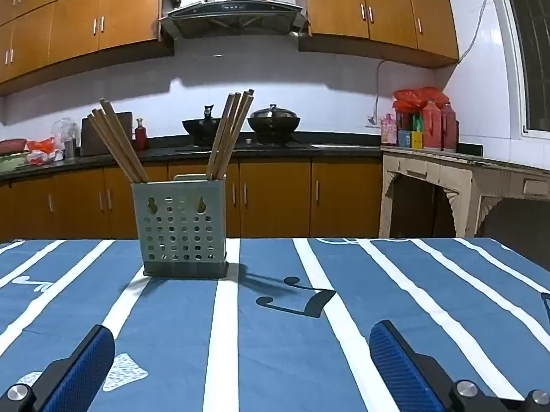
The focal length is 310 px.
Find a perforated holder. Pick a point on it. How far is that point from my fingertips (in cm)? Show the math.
Where the fingertips would meet: pixel (245, 321), depth ~ 12.9 cm
Perforated holder: pixel (181, 216), depth ~ 42.5 cm
Ahead = object depth - fingertip depth = 42.5 - 12.9 = 29.6 cm
Right of the fingertips ~ -8.8 cm
Down from the fingertips ~ -6.6 cm
Straight-line distance = sqrt(ahead**2 + right**2 + down**2) = sqrt(29.6**2 + (-8.8)**2 + (-6.6)**2) = 31.6 cm
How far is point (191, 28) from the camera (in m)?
1.658
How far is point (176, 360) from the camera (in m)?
0.274
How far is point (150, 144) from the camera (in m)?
2.081
